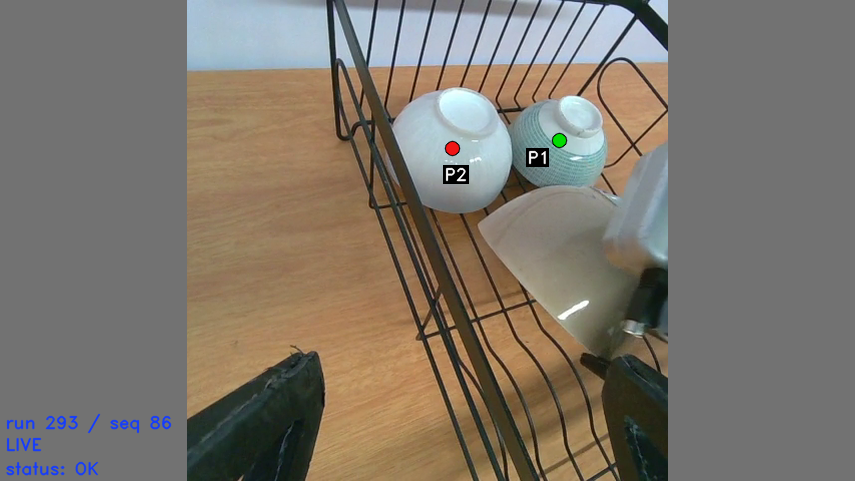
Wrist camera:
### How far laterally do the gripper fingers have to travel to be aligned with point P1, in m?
0.089 to the right

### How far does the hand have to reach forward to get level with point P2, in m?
0.242

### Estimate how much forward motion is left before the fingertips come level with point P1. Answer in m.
0.308

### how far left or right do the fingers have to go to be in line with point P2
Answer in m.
0.011 to the left

